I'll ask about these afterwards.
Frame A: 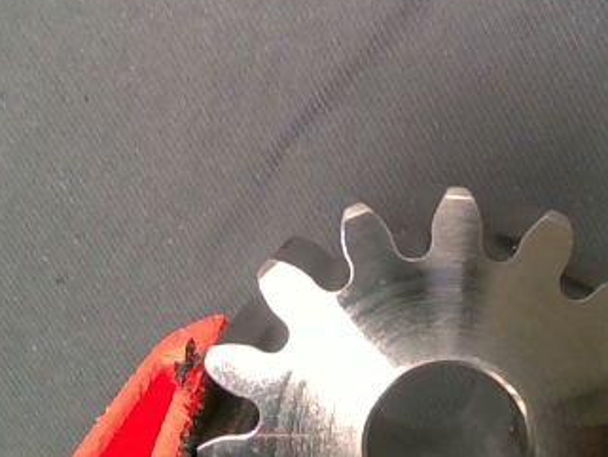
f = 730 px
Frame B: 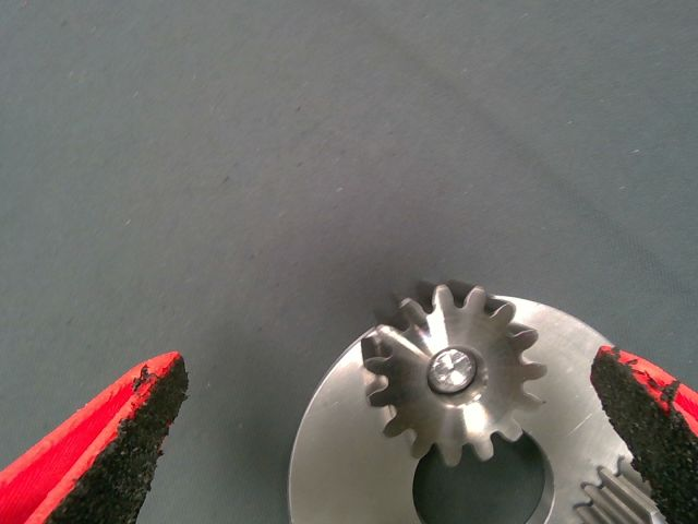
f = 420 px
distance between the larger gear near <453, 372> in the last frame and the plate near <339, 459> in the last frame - 0.06 m.
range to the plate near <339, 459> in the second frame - 0.14 m.
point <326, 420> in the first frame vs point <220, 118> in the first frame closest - Point <326, 420> in the first frame.
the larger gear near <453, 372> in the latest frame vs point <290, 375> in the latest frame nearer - The larger gear near <453, 372> in the latest frame.
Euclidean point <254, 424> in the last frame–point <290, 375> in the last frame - 0.02 m.
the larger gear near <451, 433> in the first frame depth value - 0.07 m.
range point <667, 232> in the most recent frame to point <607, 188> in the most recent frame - 0.03 m.
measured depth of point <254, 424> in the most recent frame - 0.14 m.
